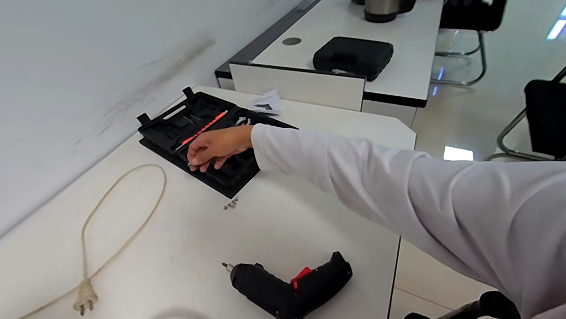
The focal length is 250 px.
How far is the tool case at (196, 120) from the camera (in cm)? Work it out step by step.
Opposite edges: (140, 114), (249, 181)
Actual size ≈ 32.2 cm
Apparent size = √((249 − 140)² + (181 − 114)²) = 128 px
Distance from the camera = focal length × actual size / apparent size = 250 × 32.2 / 128 = 62.9 cm
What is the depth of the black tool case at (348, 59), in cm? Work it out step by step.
Opposite edges: (319, 49), (387, 64)
Actual size ≈ 22.8 cm
Apparent size = √((387 − 319)² + (64 − 49)²) = 70 px
Distance from the camera = focal length × actual size / apparent size = 250 × 22.8 / 70 = 81.4 cm
